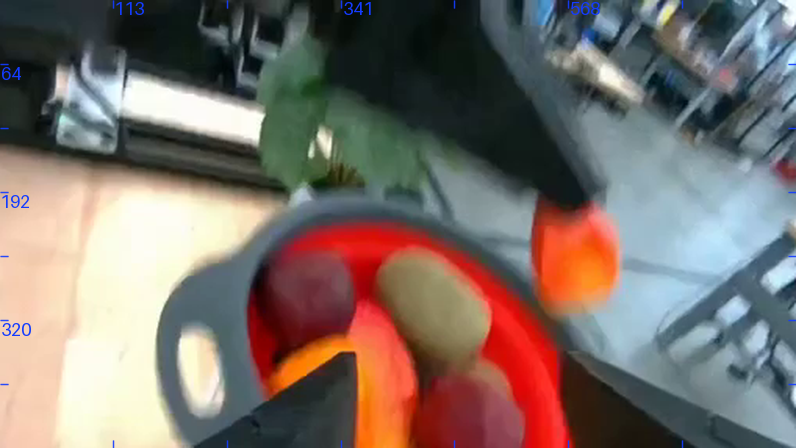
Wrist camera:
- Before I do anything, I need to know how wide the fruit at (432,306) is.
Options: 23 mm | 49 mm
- 49 mm
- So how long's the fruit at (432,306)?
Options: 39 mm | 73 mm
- 73 mm
